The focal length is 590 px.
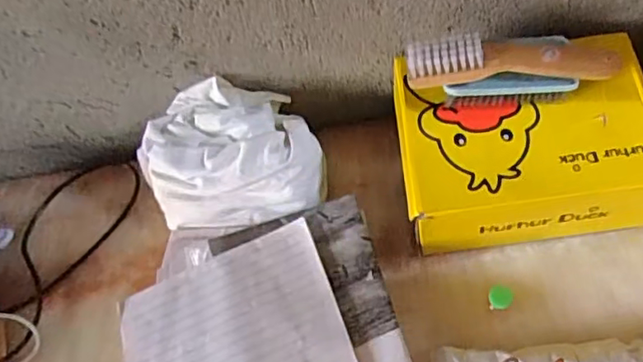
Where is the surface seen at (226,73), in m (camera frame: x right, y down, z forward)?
(-0.095, -0.111, 0.620)

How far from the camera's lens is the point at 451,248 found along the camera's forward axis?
59.0 centimetres

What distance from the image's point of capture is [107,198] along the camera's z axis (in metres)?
0.690

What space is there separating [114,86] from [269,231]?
0.216m

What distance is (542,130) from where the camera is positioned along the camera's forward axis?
21.22 inches

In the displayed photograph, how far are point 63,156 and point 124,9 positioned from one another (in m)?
0.254

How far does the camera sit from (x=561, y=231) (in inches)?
22.37

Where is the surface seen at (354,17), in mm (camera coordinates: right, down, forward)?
(32, -158, 560)

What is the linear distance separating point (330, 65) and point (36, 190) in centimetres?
35.3

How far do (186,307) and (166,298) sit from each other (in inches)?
0.87

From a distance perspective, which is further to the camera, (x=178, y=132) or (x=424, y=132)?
(x=178, y=132)

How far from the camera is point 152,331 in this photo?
57.8cm

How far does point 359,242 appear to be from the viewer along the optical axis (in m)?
0.562

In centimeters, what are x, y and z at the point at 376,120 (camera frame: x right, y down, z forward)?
(6.4, -7.0, 67.6)

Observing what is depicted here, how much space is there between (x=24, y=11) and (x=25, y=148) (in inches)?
8.54

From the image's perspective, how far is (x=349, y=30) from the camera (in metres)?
0.575

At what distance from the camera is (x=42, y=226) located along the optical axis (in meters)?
0.666

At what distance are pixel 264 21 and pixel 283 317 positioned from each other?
0.271m

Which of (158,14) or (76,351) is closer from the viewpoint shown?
(158,14)

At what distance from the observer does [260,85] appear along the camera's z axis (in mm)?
639

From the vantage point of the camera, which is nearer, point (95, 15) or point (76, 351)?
point (95, 15)
